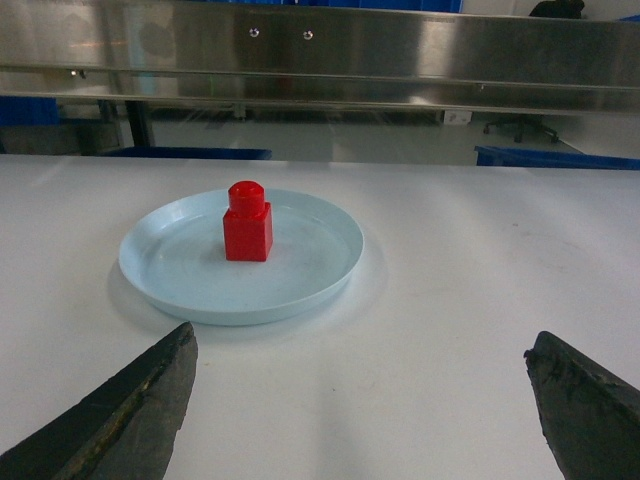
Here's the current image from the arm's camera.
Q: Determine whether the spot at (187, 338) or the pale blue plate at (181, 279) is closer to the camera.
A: The spot at (187, 338).
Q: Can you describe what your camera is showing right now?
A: I see a glossy red block with a rounded top on a pale blue plate on a white table, with two dark gripper fingers in the lower corners and a metal beam and some blue items in the background.
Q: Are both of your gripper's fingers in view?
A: Yes, both are.
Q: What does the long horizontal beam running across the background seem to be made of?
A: It seems to be made of shiny metal, perhaps stainless steel.
